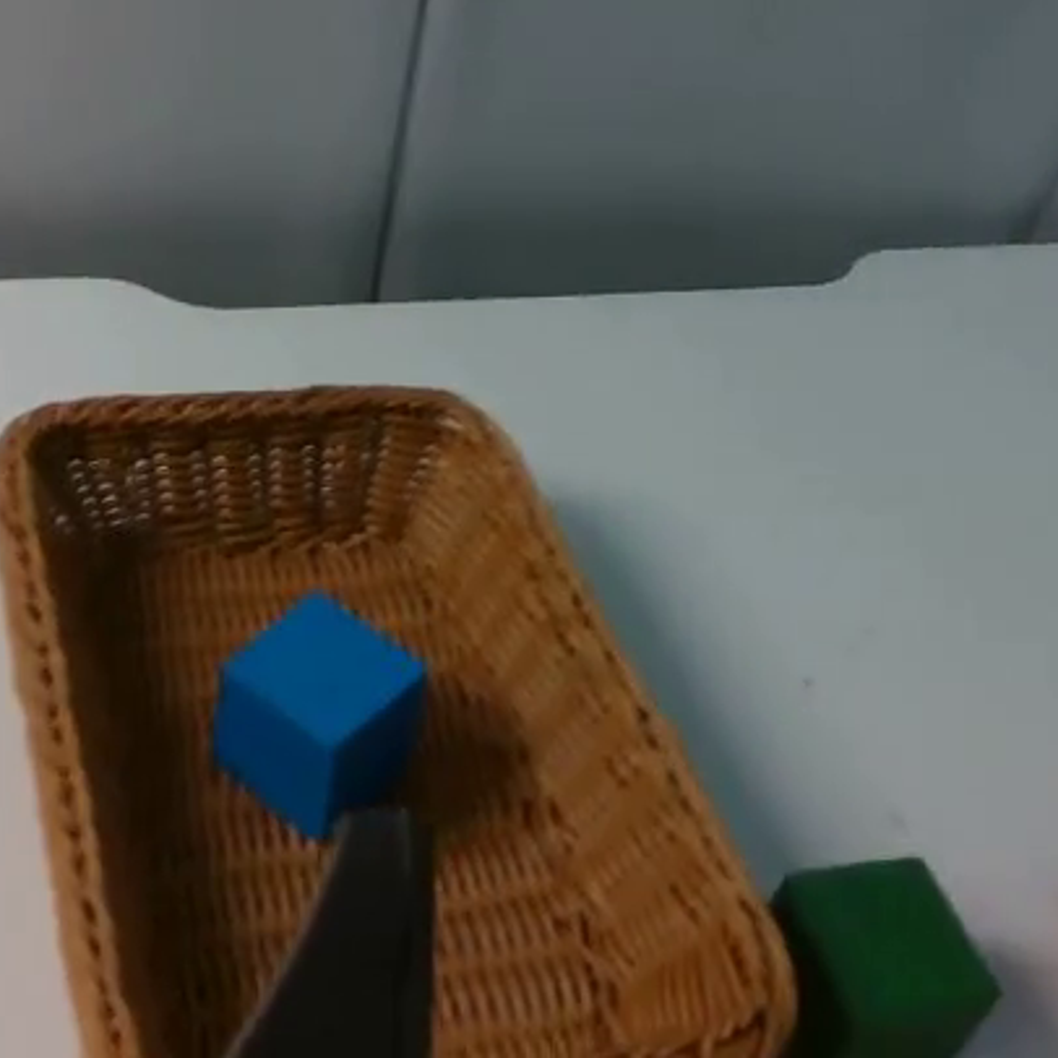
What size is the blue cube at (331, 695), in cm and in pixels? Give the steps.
Physical size ≈ 6.7 cm
Opposite edges: (260, 795), (377, 632)
Apparent size = √((377 − 260)² + (795 − 632)²) = 201 px
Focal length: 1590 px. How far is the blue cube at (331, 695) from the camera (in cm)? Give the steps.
Distance = focal length × physical size ÷ apparent size = 1590 × 6.7 ÷ 201 = 53.0 cm
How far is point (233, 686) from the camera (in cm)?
51.7
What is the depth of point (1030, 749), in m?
0.628
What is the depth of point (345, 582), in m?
0.632
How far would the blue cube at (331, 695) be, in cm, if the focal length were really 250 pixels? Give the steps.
Distance = focal length × physical size ÷ apparent size = 250 × 6.7 ÷ 201 = 8.3 cm
